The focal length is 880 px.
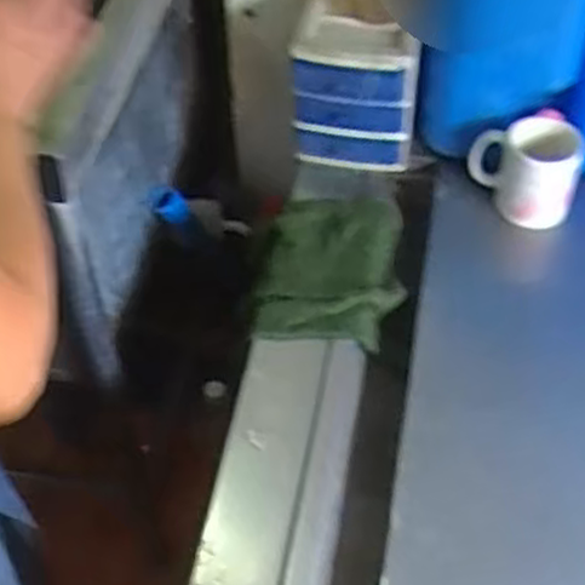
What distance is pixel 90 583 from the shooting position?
117.9 centimetres

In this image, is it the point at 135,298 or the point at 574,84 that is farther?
the point at 135,298

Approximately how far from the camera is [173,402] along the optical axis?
1.510 m

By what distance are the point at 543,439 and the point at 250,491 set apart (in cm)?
28.6

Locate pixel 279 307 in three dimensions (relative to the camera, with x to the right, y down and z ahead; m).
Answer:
(-0.014, 0.016, 0.933)

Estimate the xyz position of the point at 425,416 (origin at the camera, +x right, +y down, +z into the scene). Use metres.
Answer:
(0.129, 0.120, 0.847)

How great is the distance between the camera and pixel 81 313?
36.68 inches

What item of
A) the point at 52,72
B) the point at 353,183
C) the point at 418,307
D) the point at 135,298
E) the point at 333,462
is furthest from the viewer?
the point at 135,298

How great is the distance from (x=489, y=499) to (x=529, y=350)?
184 mm

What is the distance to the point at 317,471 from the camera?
84.2 cm

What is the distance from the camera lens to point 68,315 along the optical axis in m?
0.942

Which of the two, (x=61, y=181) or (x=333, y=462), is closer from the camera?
(x=61, y=181)

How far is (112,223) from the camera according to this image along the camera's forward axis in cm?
102.3

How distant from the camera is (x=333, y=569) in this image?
2.598 feet

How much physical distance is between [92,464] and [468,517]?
2.271 feet

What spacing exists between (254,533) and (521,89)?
1.852 ft

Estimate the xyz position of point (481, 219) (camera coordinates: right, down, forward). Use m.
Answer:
(0.218, -0.083, 1.026)

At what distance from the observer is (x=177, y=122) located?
1217mm

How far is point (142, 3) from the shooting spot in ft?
2.805

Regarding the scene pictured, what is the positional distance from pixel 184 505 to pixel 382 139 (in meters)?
0.585

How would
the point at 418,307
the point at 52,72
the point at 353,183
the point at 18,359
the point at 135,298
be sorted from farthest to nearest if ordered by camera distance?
the point at 135,298 > the point at 353,183 > the point at 418,307 > the point at 52,72 > the point at 18,359

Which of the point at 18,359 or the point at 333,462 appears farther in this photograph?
the point at 333,462

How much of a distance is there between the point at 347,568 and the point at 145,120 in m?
0.593
